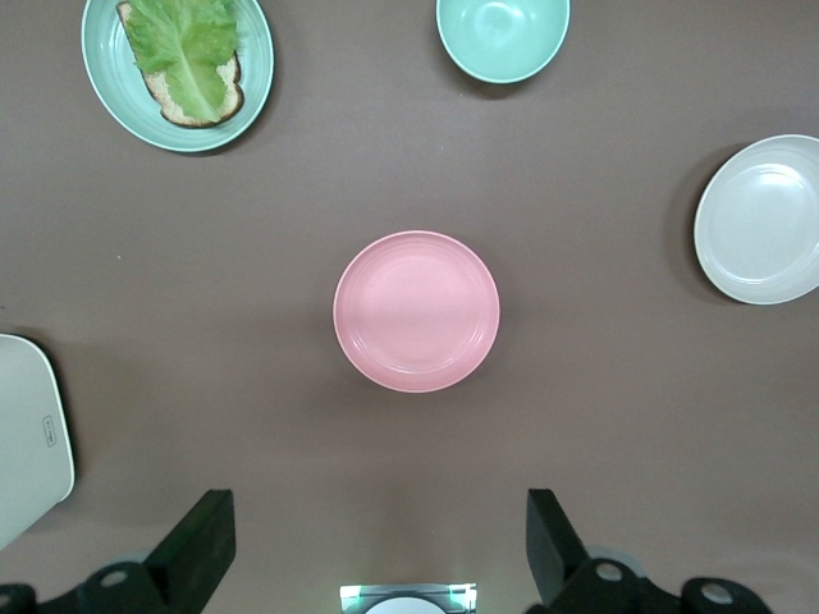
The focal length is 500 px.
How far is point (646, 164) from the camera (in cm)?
57.9
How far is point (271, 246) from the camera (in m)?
0.59
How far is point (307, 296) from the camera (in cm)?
60.7
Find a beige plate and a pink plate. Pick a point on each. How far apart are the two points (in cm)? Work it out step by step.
Beige plate: at (763, 221), depth ≈ 58.8 cm
Pink plate: at (416, 312), depth ≈ 61.2 cm
Gap across the image ≈ 42.9 cm
Depth gap = 61.2 − 58.8 = 2.4 cm
Total distance = √(gap across the image² + depth gap²) = √(42.9² + 2.4²) = 43.0 cm
